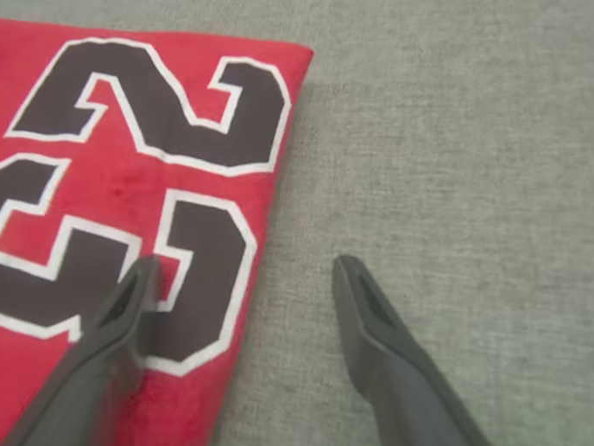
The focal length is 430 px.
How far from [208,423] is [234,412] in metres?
0.010

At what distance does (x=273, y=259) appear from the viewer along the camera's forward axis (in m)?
0.120

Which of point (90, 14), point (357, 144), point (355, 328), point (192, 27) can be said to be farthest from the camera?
point (90, 14)

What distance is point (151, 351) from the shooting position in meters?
0.091

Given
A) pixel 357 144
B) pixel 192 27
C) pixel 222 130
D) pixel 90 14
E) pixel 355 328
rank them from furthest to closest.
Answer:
pixel 90 14 > pixel 192 27 > pixel 357 144 > pixel 222 130 > pixel 355 328

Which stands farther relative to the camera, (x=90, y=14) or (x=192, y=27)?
(x=90, y=14)

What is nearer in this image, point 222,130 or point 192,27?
point 222,130

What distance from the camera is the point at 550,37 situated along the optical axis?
15.4cm

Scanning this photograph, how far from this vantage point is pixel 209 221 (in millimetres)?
105

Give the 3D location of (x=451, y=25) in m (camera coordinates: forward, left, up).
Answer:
(0.164, -0.056, 0.072)

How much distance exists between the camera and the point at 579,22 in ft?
0.517

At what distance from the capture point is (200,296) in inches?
3.84

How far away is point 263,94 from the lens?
4.69 inches

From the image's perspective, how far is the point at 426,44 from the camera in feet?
0.524

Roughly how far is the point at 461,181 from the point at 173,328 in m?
0.087

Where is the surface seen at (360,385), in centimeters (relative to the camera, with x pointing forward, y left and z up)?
(8.6, -1.2, -3.2)

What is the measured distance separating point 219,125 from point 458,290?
74 millimetres

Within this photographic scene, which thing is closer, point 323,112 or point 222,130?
point 222,130

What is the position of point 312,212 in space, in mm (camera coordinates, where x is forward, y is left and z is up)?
(126, -4, 3)

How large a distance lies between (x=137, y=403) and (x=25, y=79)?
0.107 meters

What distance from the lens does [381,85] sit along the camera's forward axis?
0.494 ft

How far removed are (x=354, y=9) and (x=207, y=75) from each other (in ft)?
0.292
